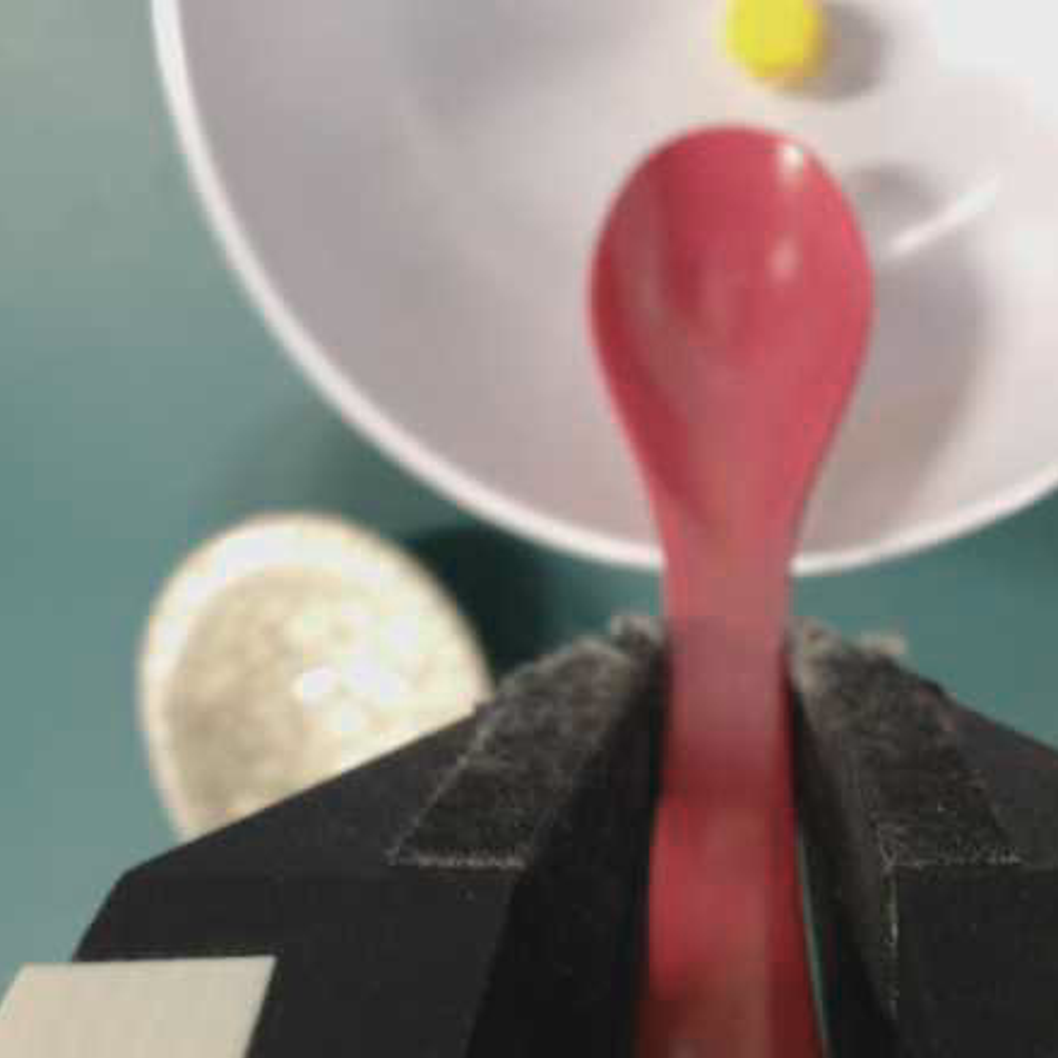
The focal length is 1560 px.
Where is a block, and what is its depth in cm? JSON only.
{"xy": [770, 37], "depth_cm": 22.8}
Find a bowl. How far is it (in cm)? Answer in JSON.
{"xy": [431, 241], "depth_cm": 22.9}
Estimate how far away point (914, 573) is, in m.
0.266
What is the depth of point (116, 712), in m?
0.309
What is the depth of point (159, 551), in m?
0.298
